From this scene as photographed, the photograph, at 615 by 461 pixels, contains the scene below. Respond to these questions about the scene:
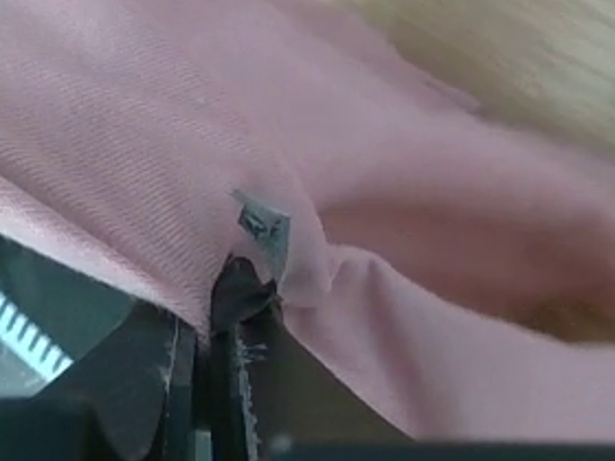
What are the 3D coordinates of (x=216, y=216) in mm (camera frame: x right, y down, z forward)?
(-13, -2, 124)

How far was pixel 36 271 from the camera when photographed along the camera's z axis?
554 mm

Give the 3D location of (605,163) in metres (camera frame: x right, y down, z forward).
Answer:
(0.143, -0.033, 0.430)

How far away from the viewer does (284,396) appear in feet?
0.282

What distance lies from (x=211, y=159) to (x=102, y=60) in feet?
0.075

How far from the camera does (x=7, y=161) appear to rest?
0.361 ft

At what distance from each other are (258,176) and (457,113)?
0.304 meters

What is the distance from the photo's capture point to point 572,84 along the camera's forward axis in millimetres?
431

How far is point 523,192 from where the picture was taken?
0.387m

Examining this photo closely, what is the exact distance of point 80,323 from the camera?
0.548m

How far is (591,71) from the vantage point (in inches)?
16.83

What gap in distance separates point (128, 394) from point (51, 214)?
0.034 m

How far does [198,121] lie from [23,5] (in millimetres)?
32

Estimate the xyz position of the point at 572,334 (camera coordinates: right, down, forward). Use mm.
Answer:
(130, 51, 444)

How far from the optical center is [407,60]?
45.7 centimetres

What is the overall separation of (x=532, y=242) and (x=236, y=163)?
11.56 inches

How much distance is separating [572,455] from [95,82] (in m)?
0.104

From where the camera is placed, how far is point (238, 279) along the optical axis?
0.416 feet
